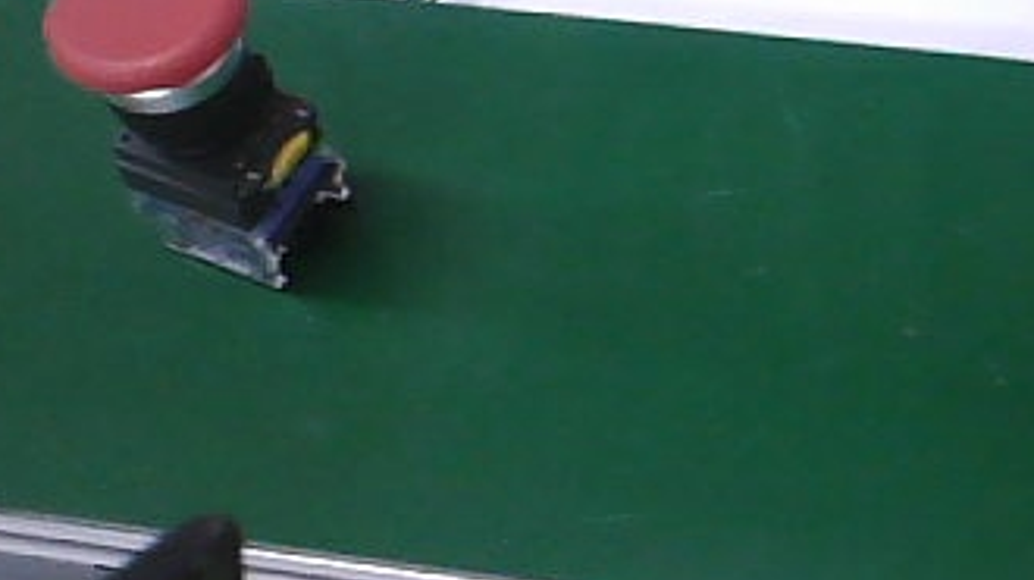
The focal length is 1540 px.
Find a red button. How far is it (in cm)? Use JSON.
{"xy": [148, 10], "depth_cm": 28.8}
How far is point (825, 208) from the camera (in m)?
0.352
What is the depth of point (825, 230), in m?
0.349
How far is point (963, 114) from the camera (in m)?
0.366
